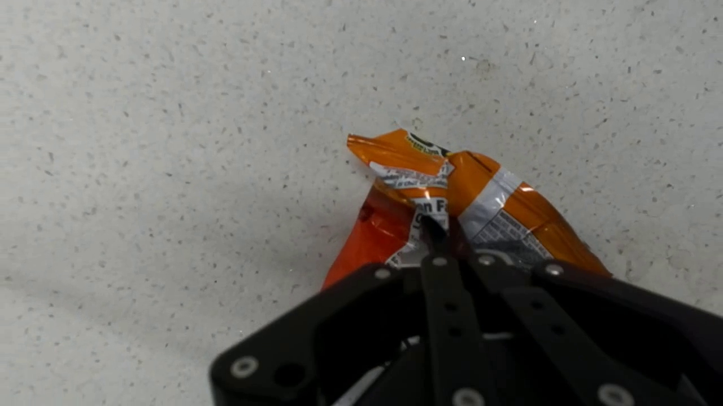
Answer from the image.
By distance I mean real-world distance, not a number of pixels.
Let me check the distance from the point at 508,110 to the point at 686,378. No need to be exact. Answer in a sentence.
I'd say 148 mm.

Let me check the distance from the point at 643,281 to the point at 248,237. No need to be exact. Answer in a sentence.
I'd say 233 mm.

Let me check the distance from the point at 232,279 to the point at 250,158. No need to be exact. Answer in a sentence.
I'd say 71 mm.

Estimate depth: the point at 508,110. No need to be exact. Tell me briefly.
211 mm from the camera.

